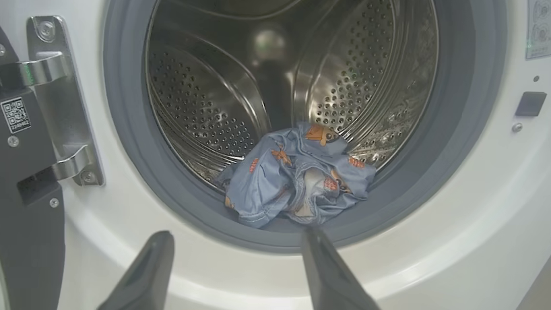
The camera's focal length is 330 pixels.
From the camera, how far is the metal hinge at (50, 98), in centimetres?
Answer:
approx. 25.3 centimetres
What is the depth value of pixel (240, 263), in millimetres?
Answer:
approx. 360 millimetres
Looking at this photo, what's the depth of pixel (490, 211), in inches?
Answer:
approx. 13.9 inches
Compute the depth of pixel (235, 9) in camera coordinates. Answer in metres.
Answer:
approx. 0.600 metres
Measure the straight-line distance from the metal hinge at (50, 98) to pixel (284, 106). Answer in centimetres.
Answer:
approx. 46.2 centimetres
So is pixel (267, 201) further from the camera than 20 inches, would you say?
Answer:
nope
